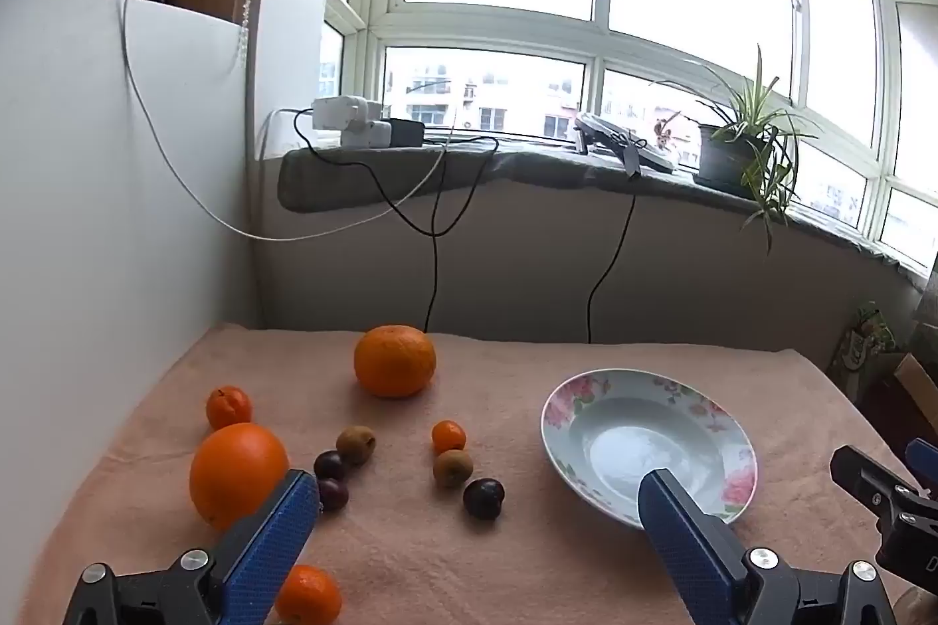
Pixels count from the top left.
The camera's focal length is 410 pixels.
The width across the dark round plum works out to 2.6 cm.
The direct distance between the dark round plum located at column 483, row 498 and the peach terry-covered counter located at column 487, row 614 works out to 7.6 cm.
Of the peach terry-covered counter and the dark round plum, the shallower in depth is the peach terry-covered counter.
